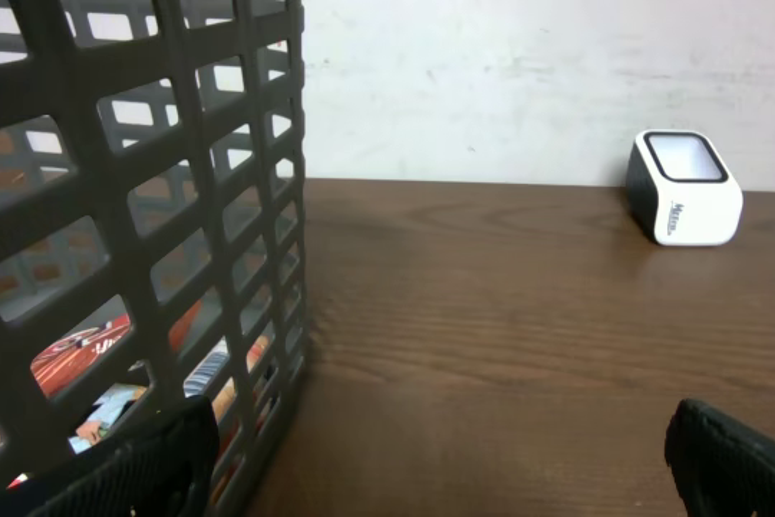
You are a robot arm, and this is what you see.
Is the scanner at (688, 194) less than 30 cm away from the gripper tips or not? no
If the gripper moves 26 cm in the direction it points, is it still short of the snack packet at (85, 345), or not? no
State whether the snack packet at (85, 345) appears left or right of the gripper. left
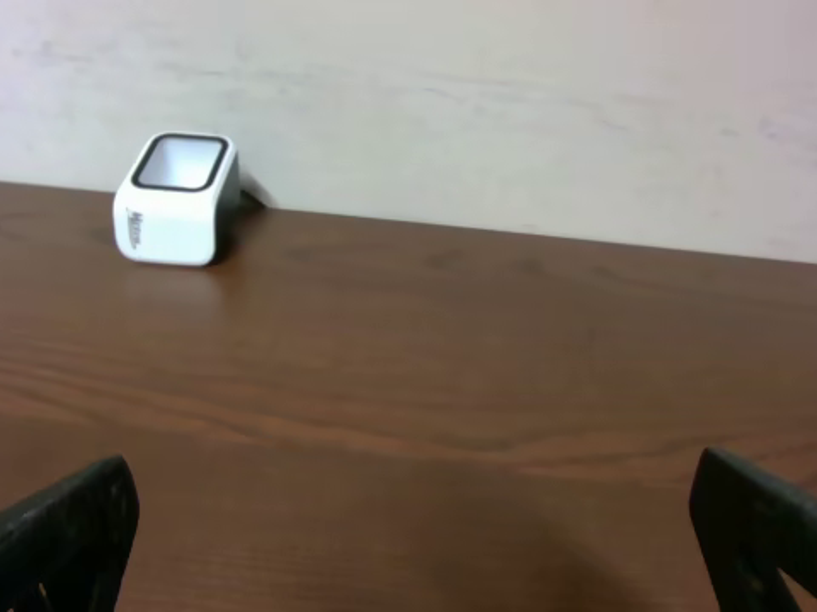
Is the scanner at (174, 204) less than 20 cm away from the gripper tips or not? no
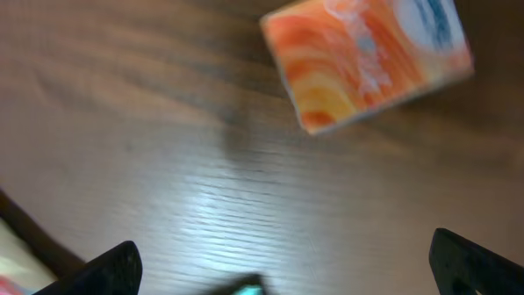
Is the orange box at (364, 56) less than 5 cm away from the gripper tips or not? no
